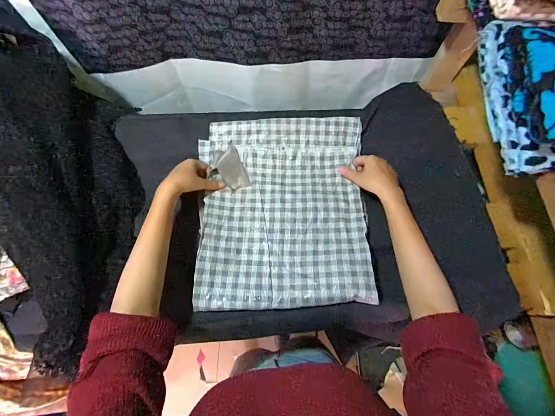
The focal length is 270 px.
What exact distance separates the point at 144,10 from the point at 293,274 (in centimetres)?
64.4

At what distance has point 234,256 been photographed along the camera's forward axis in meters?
0.485

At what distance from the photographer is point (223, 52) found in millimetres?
668

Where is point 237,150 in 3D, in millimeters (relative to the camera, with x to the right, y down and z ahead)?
(-85, -121, 566)

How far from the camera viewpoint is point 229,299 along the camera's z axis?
17.84 inches

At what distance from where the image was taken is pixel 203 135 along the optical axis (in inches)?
24.81

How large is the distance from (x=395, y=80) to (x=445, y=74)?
133 millimetres

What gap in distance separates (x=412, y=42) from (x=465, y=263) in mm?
517

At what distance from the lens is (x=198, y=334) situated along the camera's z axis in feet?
1.463

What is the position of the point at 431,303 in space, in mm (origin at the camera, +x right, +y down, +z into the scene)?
(220, 137, 384)

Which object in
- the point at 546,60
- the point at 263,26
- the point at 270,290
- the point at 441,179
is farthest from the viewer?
the point at 263,26

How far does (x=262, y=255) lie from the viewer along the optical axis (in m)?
0.487

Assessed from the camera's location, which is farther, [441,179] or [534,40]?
[441,179]

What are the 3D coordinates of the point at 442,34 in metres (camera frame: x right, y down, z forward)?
(0.370, -0.388, 0.600)

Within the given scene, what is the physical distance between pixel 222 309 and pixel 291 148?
34.4 cm

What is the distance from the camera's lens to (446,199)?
53.0cm

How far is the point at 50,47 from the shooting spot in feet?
1.783

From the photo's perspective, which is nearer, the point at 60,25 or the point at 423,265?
the point at 423,265

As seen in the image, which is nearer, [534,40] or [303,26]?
[534,40]

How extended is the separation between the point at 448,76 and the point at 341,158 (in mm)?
373

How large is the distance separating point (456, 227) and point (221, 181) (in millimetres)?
463

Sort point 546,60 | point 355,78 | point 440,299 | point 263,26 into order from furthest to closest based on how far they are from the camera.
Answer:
point 355,78 → point 263,26 → point 440,299 → point 546,60

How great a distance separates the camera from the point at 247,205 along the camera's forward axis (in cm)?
52.9
